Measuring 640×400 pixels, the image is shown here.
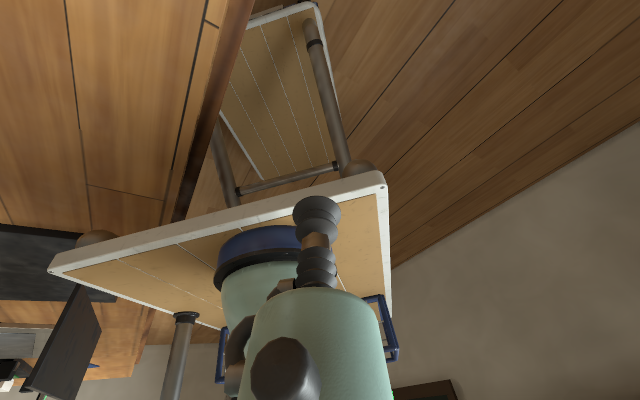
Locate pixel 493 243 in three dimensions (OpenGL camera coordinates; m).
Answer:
(1.551, -0.389, -2.177)

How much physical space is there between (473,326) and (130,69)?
2.75 meters

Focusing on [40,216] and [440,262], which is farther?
[440,262]

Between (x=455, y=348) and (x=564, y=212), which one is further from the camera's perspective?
(x=455, y=348)

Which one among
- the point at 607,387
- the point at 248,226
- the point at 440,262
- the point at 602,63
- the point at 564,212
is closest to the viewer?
the point at 248,226

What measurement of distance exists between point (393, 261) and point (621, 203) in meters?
1.84

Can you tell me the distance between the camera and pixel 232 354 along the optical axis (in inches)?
2.97

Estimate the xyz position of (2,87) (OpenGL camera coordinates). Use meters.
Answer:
(-0.420, 0.149, -0.322)

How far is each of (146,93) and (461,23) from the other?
1.25 meters

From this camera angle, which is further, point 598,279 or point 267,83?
point 598,279

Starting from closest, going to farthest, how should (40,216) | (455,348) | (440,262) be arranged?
1. (40,216)
2. (455,348)
3. (440,262)

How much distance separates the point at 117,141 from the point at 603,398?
8.675 ft

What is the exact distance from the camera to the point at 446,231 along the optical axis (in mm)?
2472

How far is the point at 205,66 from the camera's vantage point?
0.33 metres

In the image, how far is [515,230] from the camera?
2.06 metres

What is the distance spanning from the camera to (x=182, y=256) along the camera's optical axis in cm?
34.2

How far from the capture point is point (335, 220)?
117mm

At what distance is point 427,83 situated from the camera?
4.016 ft

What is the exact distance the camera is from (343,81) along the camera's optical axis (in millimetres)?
1161

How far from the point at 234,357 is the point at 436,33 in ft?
4.44

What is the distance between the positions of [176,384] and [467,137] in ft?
5.82

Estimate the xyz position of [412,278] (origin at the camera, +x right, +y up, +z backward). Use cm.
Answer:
(106.0, -90.0, -279.2)

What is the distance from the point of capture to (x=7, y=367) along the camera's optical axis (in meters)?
1.14
